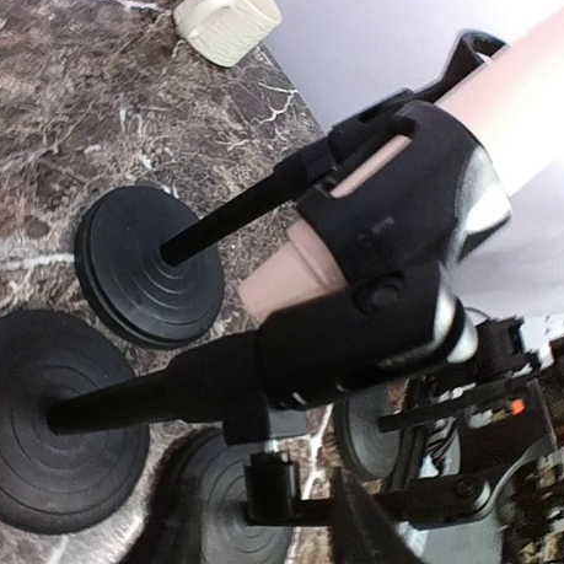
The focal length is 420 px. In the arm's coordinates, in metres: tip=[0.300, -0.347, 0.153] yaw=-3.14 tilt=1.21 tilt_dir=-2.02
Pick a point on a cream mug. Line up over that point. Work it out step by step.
Cream mug: at (230, 14)
Spot straight below the gripper: (62, 490)
Gap right in the picture: about 0.032 m
Gap up in the picture: about 0.435 m
Picture right, in the arm's axes = (cos(yaw), sin(yaw)) = (cos(-3.14), sin(-3.14)) = (-1.000, -0.002)
Picture up, in the arm's axes = (-sin(yaw), cos(yaw)) = (0.002, -1.000)
Move = gap right * picture right + gap up * picture up = 0.032 * (-1.000, -0.002) + 0.435 * (0.002, -1.000) = (-0.031, -0.435) m
New position = tip + move = (0.300, -0.347) + (-0.031, -0.435) = (0.269, -0.782) m
Distance to move = sqrt((-0.031)^2 + (-0.435)^2) = 0.436 m
Lined up to begin with (within 0.02 m)? 0.436 >= 0.02, so no
